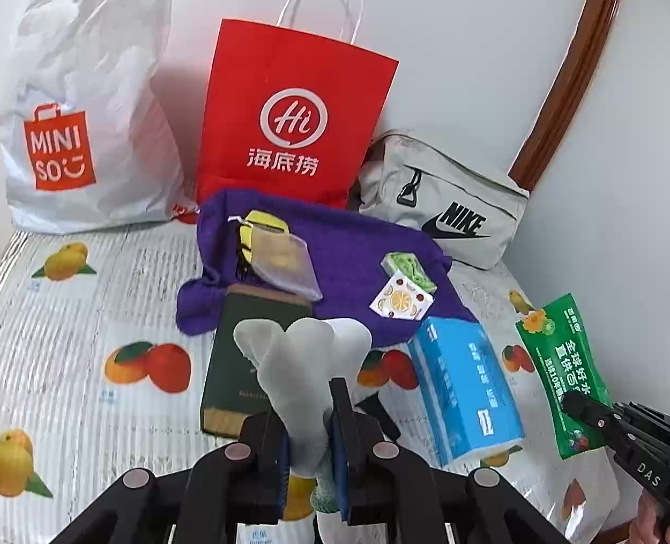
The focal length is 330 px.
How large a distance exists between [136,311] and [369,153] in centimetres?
45.3

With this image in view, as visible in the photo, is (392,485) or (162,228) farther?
(162,228)

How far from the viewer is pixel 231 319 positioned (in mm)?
253

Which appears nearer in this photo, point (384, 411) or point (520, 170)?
point (384, 411)

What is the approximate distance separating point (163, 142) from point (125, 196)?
0.08 metres

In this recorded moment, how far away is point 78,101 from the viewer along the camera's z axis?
210mm

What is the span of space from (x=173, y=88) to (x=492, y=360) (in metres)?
0.57

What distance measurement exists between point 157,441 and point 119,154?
28.0 cm

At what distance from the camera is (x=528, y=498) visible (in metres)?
0.27

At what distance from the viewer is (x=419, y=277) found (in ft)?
1.48

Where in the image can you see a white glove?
(298,360)

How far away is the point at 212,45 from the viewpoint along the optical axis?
0.38m

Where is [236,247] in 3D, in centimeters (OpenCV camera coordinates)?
(-11.3, -3.0, 37.0)

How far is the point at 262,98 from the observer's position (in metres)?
0.36

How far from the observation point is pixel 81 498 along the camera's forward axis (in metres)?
0.15

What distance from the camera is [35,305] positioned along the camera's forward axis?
23.9 centimetres

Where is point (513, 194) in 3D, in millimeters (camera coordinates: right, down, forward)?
(351, -157, 567)

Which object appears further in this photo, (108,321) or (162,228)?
(162,228)
